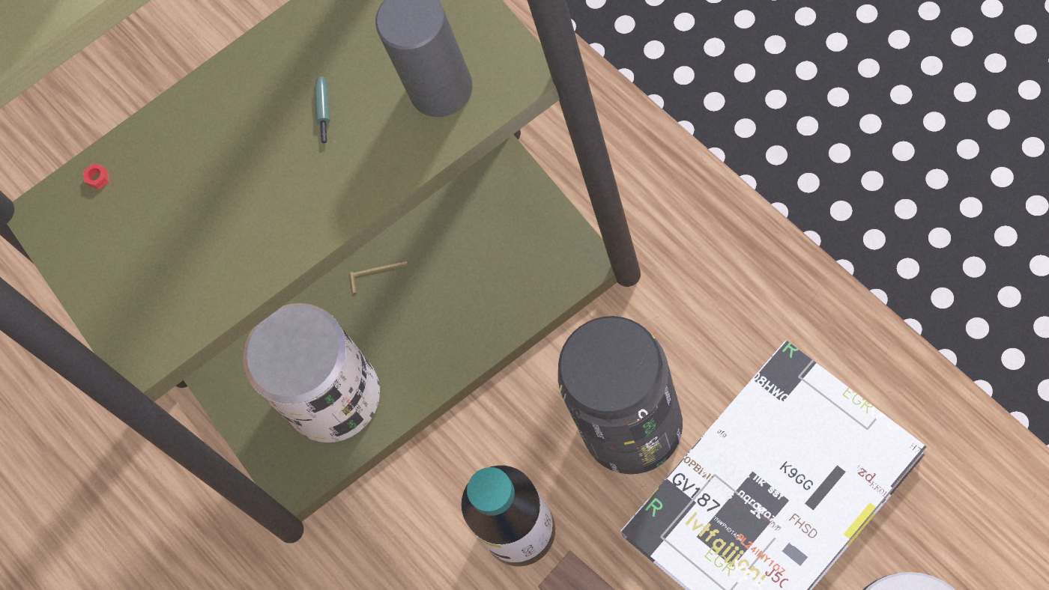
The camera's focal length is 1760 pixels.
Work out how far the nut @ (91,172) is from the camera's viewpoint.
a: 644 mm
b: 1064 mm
b
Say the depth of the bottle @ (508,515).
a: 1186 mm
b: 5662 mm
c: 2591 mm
a
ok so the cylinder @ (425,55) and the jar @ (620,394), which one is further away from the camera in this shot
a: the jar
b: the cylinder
a
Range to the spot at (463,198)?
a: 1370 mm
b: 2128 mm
a
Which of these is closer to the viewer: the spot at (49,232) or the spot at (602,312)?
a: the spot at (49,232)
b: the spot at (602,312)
a
